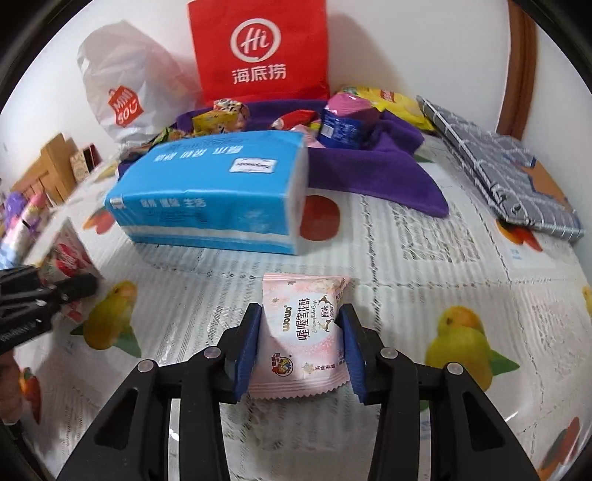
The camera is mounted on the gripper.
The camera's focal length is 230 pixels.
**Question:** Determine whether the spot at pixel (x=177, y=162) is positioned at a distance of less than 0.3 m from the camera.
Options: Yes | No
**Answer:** Yes

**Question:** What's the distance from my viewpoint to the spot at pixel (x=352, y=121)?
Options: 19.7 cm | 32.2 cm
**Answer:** 19.7 cm

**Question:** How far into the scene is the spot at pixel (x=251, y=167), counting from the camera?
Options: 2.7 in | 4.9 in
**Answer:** 4.9 in

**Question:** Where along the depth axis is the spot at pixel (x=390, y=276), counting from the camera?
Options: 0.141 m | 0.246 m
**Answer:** 0.141 m

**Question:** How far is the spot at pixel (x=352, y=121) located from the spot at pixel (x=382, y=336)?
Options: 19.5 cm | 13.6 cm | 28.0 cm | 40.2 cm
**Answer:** 19.5 cm

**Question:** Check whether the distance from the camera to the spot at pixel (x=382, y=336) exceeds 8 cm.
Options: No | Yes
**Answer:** Yes

